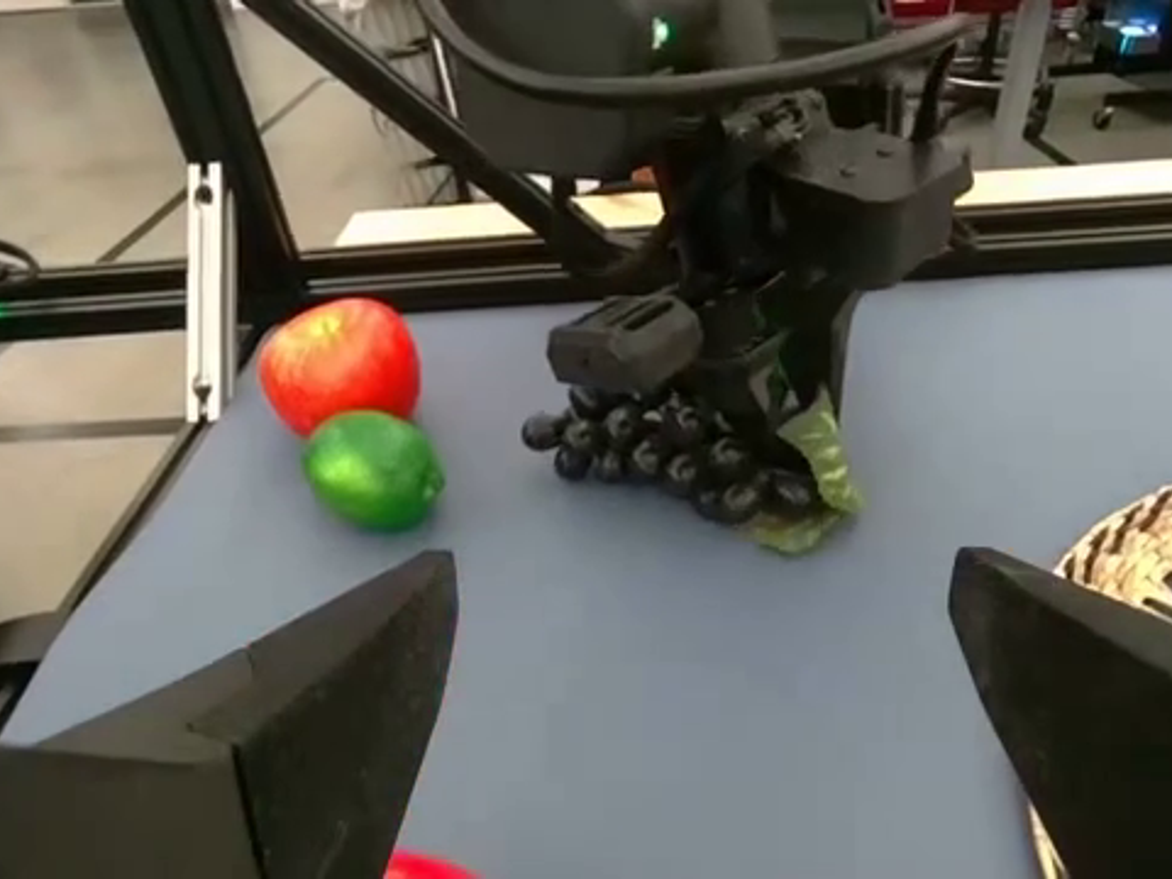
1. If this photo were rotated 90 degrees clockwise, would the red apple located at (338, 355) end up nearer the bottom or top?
Top
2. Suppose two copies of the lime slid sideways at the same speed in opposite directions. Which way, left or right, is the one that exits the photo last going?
Right
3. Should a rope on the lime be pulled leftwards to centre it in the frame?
No
